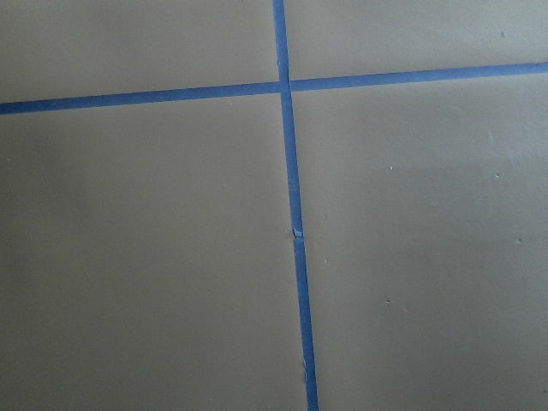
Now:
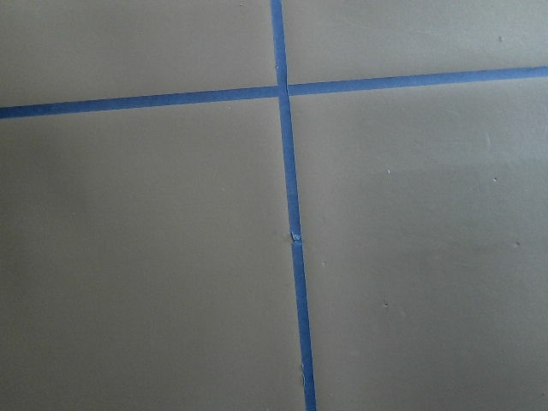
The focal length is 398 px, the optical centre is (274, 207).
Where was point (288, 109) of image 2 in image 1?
[289, 104]
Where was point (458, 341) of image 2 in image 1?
[460, 337]
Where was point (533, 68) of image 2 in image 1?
[535, 64]
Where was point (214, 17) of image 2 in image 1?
[215, 12]
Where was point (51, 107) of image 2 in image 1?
[52, 103]
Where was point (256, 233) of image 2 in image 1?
[258, 229]
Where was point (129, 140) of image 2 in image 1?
[130, 136]
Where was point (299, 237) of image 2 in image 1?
[301, 233]
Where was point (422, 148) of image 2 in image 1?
[424, 144]
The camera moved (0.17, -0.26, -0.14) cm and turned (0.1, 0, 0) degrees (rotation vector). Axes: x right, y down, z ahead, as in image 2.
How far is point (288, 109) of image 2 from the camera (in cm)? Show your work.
In image 1: (289, 104)
Lens distortion: small
With the camera's turn undone = (289, 104) rotated by (-0.1, 0, 0) degrees = (289, 105)
Shift in y = 105 - 109 = -4 px, too small to triangulate
Depth ≈ 36.2 cm
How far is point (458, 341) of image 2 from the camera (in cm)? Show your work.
In image 1: (460, 337)
Lens distortion: small
With the camera's turn undone = (460, 337) rotated by (-0.1, 0, 0) degrees = (460, 338)
Shift in y = 338 - 341 = -3 px, too small to triangulate
Depth ≈ 37.4 cm
